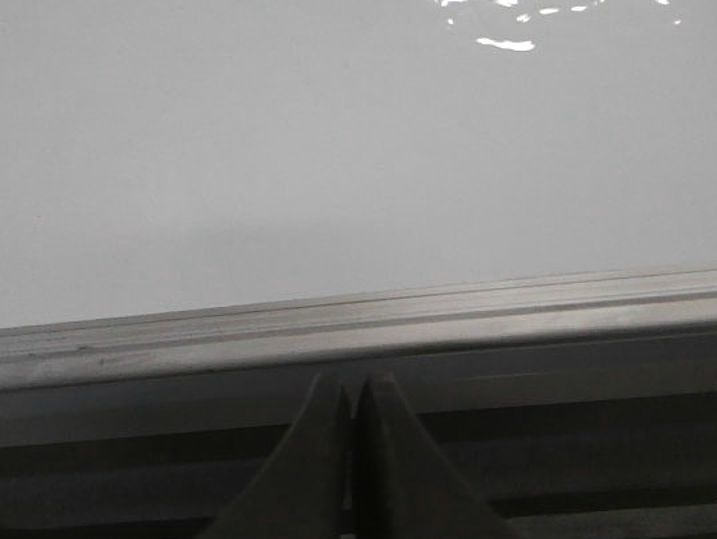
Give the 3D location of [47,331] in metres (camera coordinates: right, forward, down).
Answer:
(-0.104, 0.222, 0.021)

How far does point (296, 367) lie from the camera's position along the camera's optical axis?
0.706ft

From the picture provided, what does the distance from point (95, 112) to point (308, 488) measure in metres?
0.19

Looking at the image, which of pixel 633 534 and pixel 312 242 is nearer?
pixel 312 242

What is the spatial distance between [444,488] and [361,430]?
0.02 metres

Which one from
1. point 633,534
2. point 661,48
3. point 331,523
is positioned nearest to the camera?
point 331,523

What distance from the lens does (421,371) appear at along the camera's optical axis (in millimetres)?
218

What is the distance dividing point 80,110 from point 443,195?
128 millimetres

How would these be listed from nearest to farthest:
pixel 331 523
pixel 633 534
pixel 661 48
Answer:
pixel 331 523, pixel 661 48, pixel 633 534

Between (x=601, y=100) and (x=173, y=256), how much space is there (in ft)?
0.49

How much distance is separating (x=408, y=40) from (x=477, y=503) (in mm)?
172

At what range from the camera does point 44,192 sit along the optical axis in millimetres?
224

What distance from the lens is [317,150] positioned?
8.55 inches

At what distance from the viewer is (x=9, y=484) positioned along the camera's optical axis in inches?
12.87

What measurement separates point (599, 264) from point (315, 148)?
0.323ft

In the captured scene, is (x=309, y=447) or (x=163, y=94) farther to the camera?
(x=163, y=94)

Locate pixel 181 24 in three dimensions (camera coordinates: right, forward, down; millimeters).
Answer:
(-61, 223, -84)

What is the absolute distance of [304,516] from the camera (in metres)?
0.07

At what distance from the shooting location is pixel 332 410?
0.10m

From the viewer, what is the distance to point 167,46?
223 mm

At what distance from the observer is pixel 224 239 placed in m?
0.22

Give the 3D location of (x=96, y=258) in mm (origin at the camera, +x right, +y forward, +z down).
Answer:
(-89, 223, -4)
